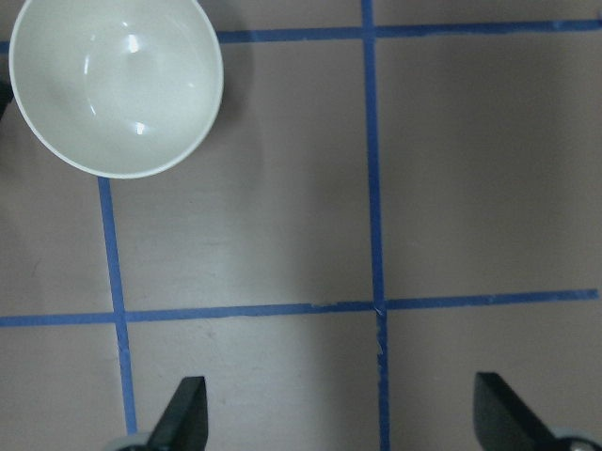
Tell me the distance from the viewpoint to point (392,30). A rough figure will do. Don't use digits.
Answer:
three hundred seventy-five millimetres
How long would a straight line from point (193,362) to point (575,131) be? A rough figure will do. Don't use digits.
Answer:
four hundred eight millimetres
Quick one: depth of point (292,320)? A rough figure will do. Don't use digits.
Answer:
four hundred seven millimetres
How far is point (575,131) from me, looking through this camera? A rough figure will do. Don't use digits.
Answer:
three hundred ninety millimetres
